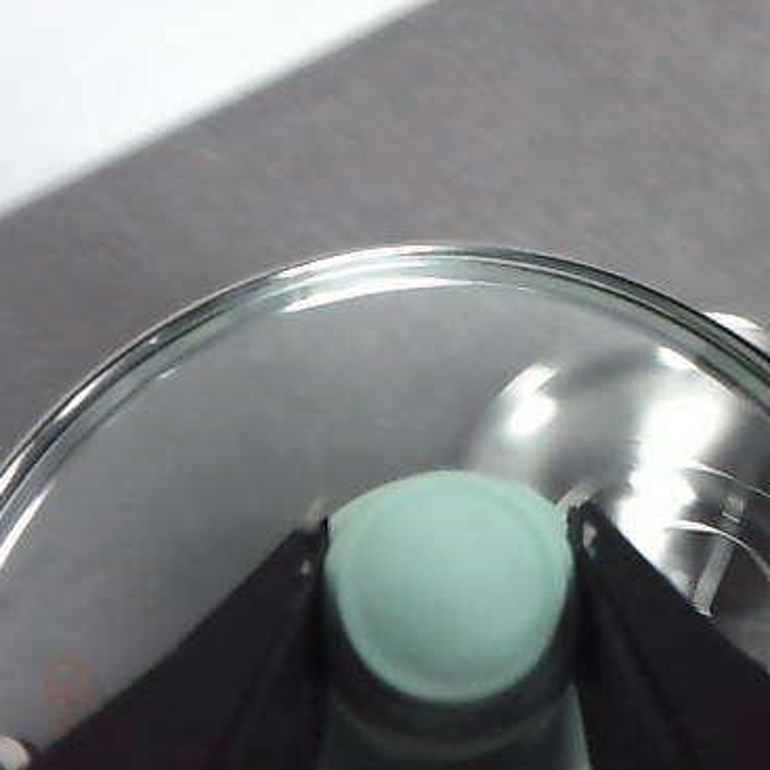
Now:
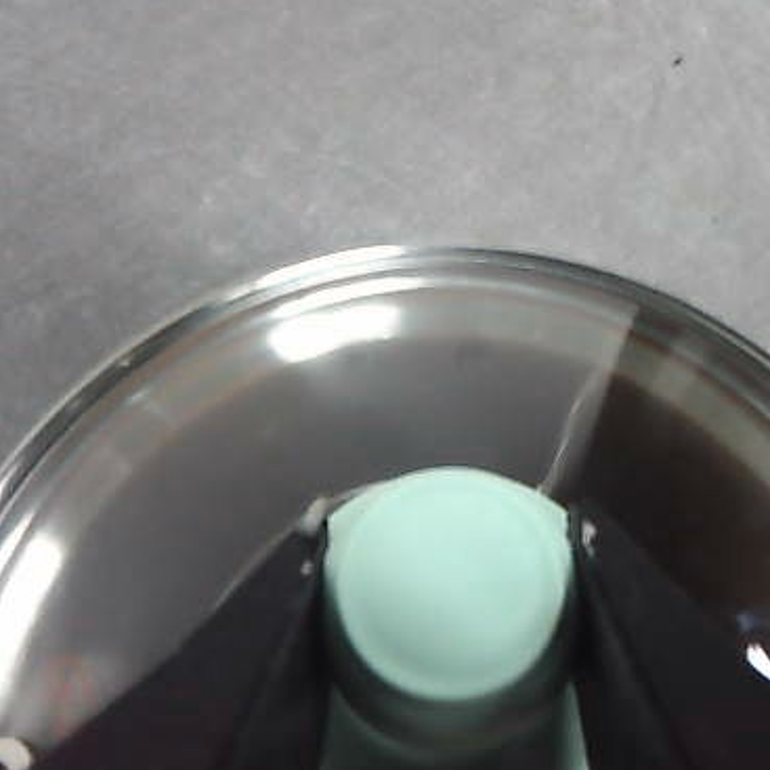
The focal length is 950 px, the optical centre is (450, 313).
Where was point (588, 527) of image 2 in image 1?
on the gripper
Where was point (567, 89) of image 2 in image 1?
[756, 195]
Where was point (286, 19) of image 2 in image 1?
[539, 120]
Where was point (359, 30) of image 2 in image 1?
[595, 133]
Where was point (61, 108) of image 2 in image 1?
[374, 172]
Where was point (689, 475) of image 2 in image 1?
moved
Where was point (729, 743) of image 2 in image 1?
on the gripper
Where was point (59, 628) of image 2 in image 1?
moved
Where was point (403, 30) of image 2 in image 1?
[629, 136]
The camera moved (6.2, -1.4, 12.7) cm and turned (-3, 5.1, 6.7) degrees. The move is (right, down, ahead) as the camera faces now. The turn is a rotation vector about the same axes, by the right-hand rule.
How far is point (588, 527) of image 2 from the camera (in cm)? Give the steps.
Same point in image 1: it moves with the camera, so can't triangulate
Depth by eye ≈ 11.2 cm
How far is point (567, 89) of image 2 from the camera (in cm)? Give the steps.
Same point in image 1: (756, 195)
Lens distortion: small
With the camera's turn undone = (756, 195) rotated by (3, -5.1, -6.7) degrees = (649, 118)
Shift in x = 649 - 567 = 82 px
Pixels from centre = 649 - 450 = 199 px
Depth = (focal length · move right - pixels from centre · move ahead) / shift = (950 · 6.2 - 199 · 12.7) / 82 = (5890 - 2527.3) / 82 = 3362.7 / 82 = 41.0 cm
